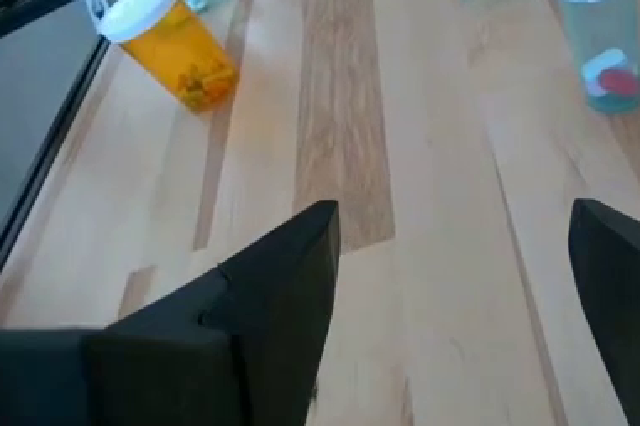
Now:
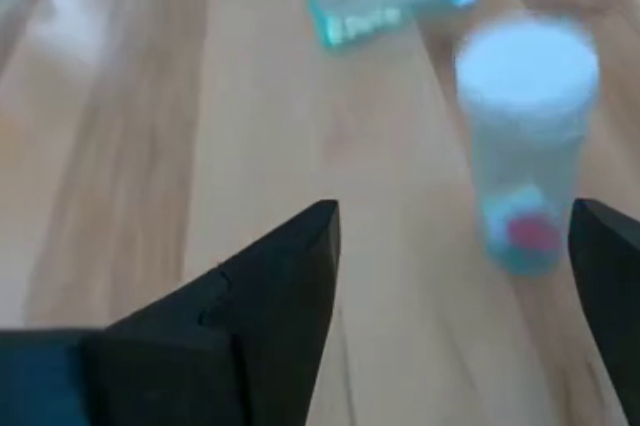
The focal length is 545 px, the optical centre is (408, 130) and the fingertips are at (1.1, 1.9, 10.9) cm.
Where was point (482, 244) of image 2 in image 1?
[585, 98]
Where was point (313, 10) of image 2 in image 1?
out of view
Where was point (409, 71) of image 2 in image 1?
out of view
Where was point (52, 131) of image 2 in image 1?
[284, 80]
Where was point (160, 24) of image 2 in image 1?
out of view
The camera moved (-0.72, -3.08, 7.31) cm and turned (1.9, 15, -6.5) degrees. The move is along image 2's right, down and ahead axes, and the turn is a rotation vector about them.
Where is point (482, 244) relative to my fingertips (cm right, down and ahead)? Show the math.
Match in image 1: (585, 98)
Lens distortion: small
Corrected for the turn = (585, 98) rotated by (-1.9, -15, 6.5) degrees = (438, 129)
Disparity in y = 129 − 244 = -115 px
Pixels from centre = 129 − 130 = -1 px
Depth = (focal length × move down − pixels from centre × move ahead) ÷ disparity = (545 × (-3.08) − (-1) × 7.31) ÷ (-115) = (-1678.6 − (-7.31)) ÷ (-115) = -1671.29 ÷ (-115) = 14.5 cm
Right of the camera = (x − centre x) × depth ÷ focal length = (482 − 408) × 14.5 ÷ 545 = 2.0 cm
Down from the camera = (y − centre y) × depth ÷ focal length = (244 − 130) × 14.5 ÷ 545 = 3.0 cm
From the fingertips = (right, down, depth) − fingertips = (2.0, 3.0, 14.5) − (1.1, 1.9, 10.9) = (0.9, 1.1, 3.6) cm
Between the fingers? no
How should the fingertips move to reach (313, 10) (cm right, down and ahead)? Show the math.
Match in image 1: out of view, so can't triangulate
Depth by eye ≈ 21.0 cm
Right of the camera = (x − centre x) × depth ÷ focal length = (313 − 408) × 21.0 ÷ 545 = -3.7 cm
Down from the camera = (y − centre y) × depth ÷ focal length = (10 − 130) × 21.0 ÷ 545 = -4.6 cm
From the fingertips = (right, down, depth) − fingertips = (-3.7, -4.6, 21.0) − (1.1, 1.9, 10.9) = (-4.8, -6.5, 10.1) cm
Between the fingers? no
